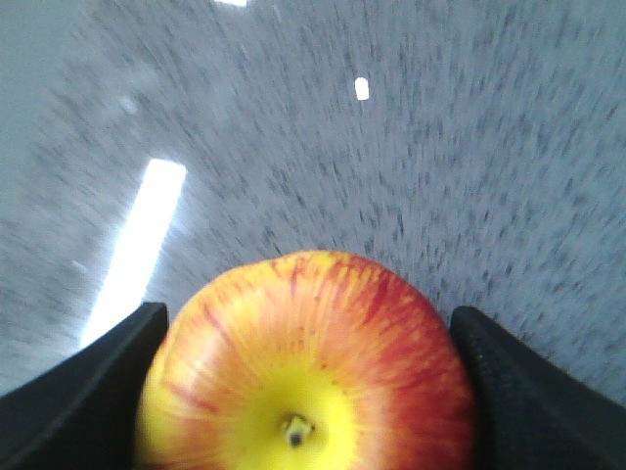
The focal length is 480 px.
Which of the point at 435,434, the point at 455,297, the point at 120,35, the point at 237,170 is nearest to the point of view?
the point at 435,434

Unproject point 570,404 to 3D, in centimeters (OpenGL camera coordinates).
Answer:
(3.9, -2.8, -7.3)

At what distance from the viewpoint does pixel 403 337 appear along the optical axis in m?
0.090

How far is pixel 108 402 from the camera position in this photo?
0.275 feet

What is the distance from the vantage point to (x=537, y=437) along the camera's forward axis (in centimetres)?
7.2

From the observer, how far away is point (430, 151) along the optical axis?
0.195 meters

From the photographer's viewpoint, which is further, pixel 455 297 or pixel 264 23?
pixel 264 23

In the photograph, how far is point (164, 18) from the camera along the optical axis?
22.3 cm

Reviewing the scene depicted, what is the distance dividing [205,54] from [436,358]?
0.175m

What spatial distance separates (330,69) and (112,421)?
16.5cm

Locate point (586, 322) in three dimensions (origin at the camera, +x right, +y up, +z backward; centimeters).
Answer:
(9.9, -3.7, -17.4)

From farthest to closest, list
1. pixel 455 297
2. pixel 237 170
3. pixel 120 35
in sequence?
pixel 120 35
pixel 237 170
pixel 455 297

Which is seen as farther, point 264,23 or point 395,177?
point 264,23

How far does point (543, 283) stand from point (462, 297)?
3.0 cm

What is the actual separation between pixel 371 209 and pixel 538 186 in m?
0.065

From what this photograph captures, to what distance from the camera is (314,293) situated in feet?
0.302

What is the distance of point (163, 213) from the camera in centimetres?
19.8

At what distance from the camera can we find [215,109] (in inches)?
8.22

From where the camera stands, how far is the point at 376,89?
8.06 inches

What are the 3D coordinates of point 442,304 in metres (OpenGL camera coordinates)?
(0.049, -0.031, -0.179)

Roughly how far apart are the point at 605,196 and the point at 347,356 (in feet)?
0.485

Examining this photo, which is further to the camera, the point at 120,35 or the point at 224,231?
the point at 120,35

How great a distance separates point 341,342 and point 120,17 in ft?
0.663
